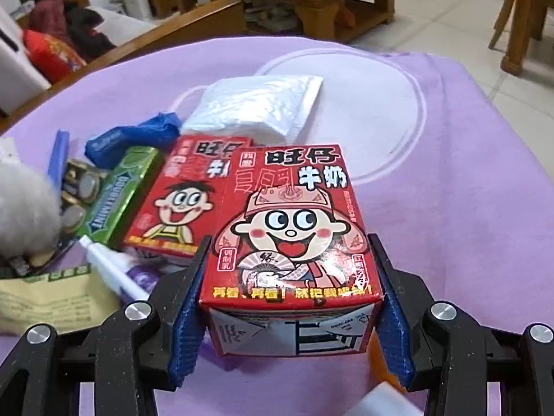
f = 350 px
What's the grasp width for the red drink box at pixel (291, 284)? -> approximately 0.053 metres
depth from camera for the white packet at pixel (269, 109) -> approximately 0.253 metres
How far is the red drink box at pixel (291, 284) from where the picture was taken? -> approximately 0.099 metres
